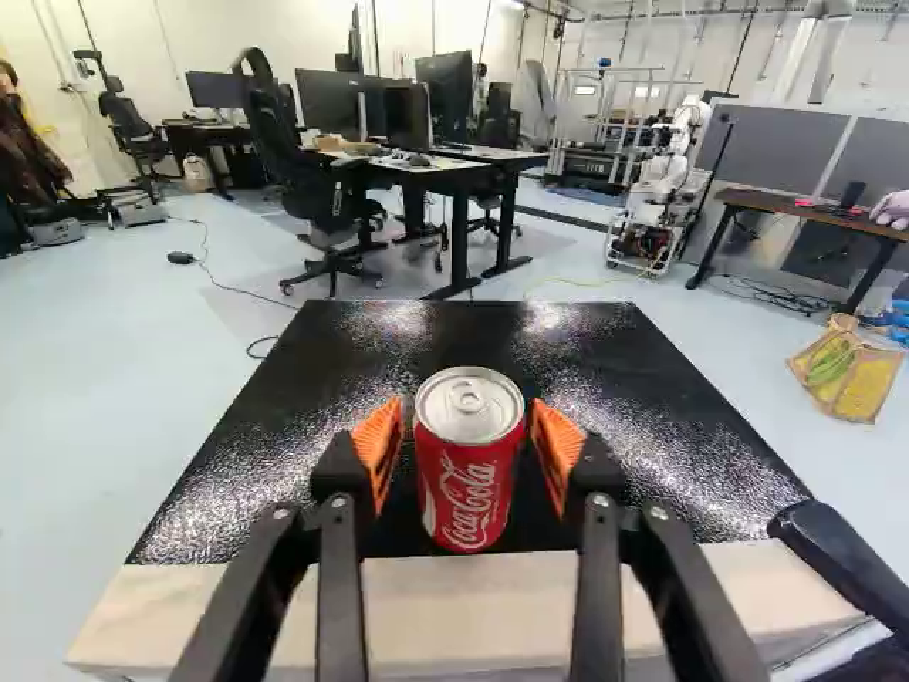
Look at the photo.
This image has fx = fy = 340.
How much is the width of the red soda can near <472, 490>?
5.1 cm.

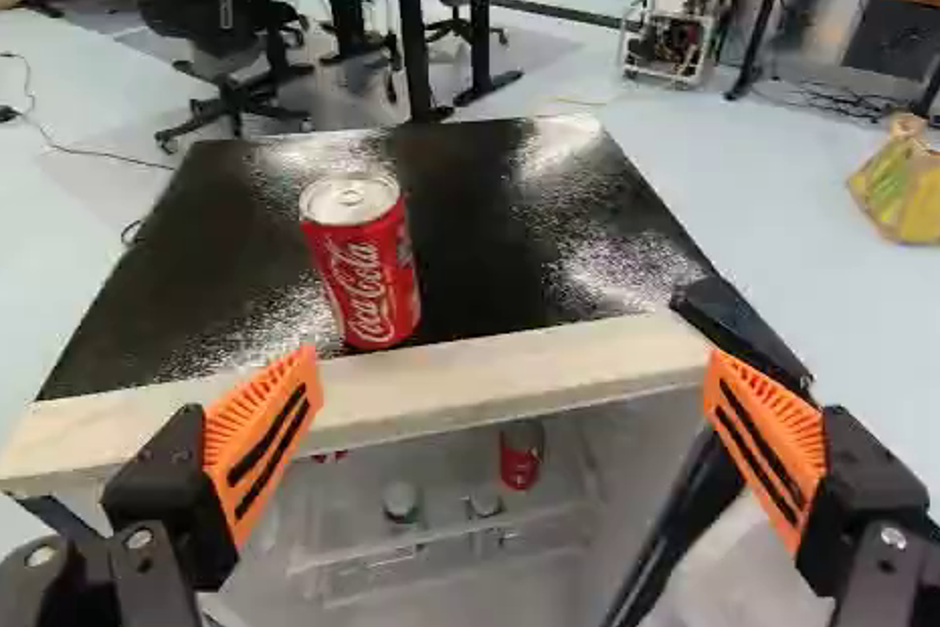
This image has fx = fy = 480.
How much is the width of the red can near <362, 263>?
5.3 cm.

